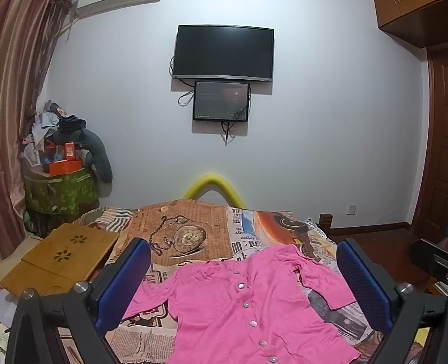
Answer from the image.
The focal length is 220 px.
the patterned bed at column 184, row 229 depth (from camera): 85 centimetres
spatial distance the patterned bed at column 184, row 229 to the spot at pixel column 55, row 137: 142 centimetres
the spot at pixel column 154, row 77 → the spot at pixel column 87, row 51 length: 78 centimetres
